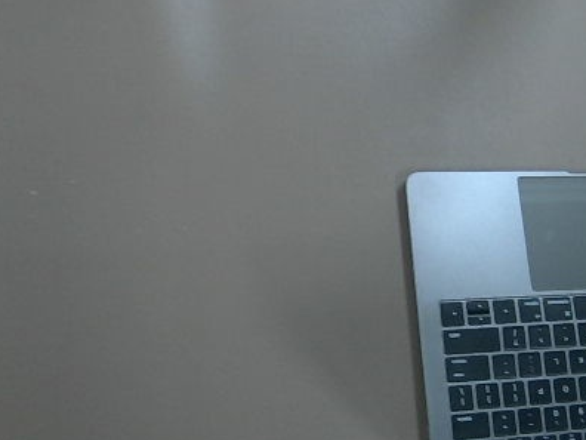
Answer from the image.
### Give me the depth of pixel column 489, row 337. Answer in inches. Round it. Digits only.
18

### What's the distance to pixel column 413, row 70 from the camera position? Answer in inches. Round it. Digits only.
20

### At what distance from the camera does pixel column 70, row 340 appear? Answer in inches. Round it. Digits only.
16

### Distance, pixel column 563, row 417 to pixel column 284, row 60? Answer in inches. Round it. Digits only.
12

